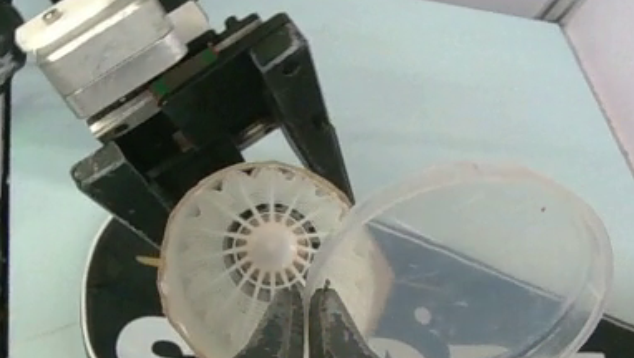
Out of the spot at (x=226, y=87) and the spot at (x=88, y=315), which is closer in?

The spot at (x=226, y=87)

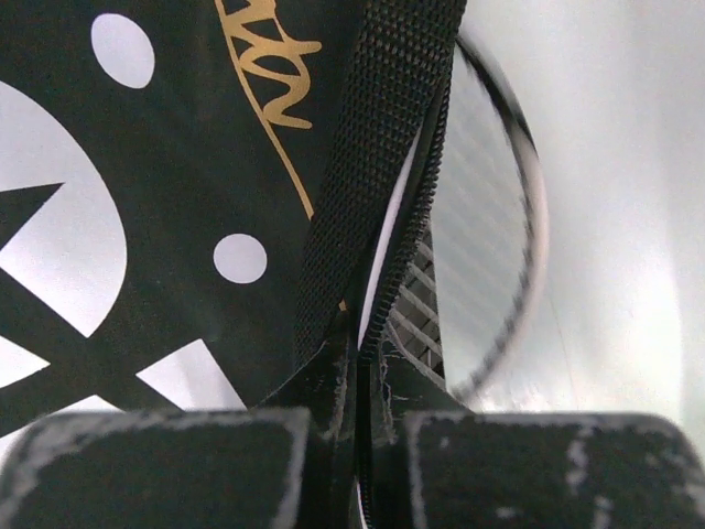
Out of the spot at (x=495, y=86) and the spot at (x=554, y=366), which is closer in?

The spot at (x=495, y=86)

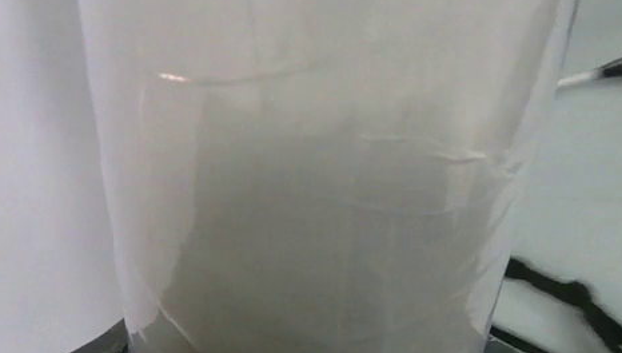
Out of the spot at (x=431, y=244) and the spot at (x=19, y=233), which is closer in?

The spot at (x=431, y=244)

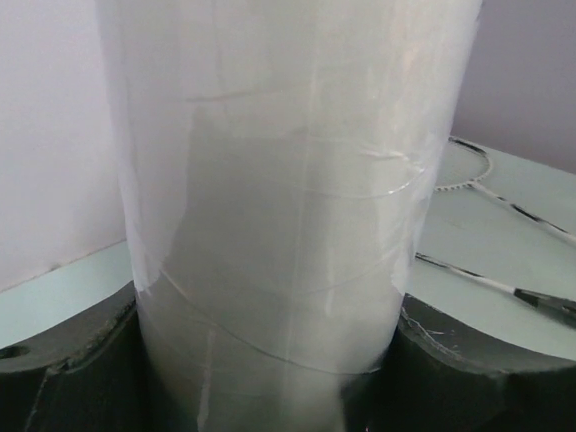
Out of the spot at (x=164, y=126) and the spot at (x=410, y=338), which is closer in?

The spot at (x=164, y=126)

